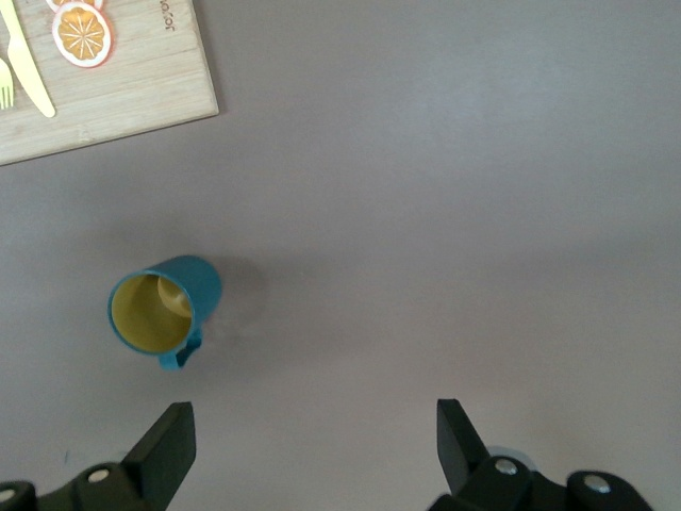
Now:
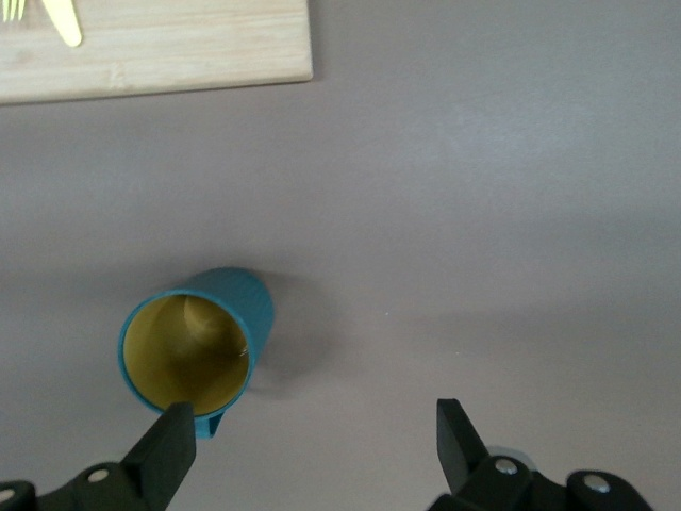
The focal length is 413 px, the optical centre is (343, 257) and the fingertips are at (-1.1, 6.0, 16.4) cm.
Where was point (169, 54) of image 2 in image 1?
[116, 113]
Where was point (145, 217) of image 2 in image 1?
[119, 227]
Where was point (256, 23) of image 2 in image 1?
[171, 82]
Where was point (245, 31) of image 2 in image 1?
[164, 88]
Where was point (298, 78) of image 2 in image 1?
[208, 114]
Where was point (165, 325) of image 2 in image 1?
[142, 296]
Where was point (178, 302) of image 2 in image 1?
[151, 281]
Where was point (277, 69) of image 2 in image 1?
[191, 111]
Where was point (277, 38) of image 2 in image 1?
[187, 90]
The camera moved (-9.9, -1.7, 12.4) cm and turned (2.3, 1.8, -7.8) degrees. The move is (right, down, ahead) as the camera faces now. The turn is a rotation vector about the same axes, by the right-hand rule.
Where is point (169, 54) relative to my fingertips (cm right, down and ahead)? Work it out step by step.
In image 1: (116, 113)
Lens distortion: small
Corrected for the turn = (116, 113) rotated by (-2.3, -1.8, 7.8) degrees = (123, 99)
Shift in x = 123 − 169 = -46 px
Pixels from centre = 123 − 343 = -220 px
Depth = (focal length × move right − pixels from centre × move ahead) ÷ shift = (413 × (-9.9) − (-220) × 12.4) ÷ (-46) = (-4088.7 − (-2728)) ÷ (-46) = -1360.7 ÷ (-46) = 29.6 cm
Right of the camera ≈ -12.6 cm
Down from the camera ≈ -14.7 cm
Offset = (right, down, depth) − fingertips = (-12.6, -14.7, 29.6) − (-1.1, 6.0, 16.4) = (-11.5, -20.7, 13.2) cm
Between the fingers? no
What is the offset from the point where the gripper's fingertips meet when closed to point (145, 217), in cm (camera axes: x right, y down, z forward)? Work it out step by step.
In image 1: (119, 227)
Lens distortion: small
Corrected for the turn = (119, 227) rotated by (-2.3, -1.8, 7.8) degrees = (108, 212)
Shift in x = 108 − 145 = -37 px
Pixels from centre = 108 − 343 = -235 px
Depth = (focal length × move right − pixels from centre × move ahead) ÷ shift = (413 × (-9.9) − (-235) × 12.4) ÷ (-37) = (-4088.7 − (-2914)) ÷ (-37) = -1174.7 ÷ (-37) = 31.7 cm
Right of the camera = (x − centre x) × depth ÷ focal length = (145 − 343) × 31.7 ÷ 413 = -15.2 cm
Down from the camera = (y − centre y) × depth ÷ focal length = (217 − 257) × 31.7 ÷ 413 = -3.1 cm
Offset = (right, down, depth) − fingertips = (-15.2, -3.1, 31.7) − (-1.1, 6.0, 16.4) = (-14.1, -9.1, 15.3) cm
Between the fingers? no
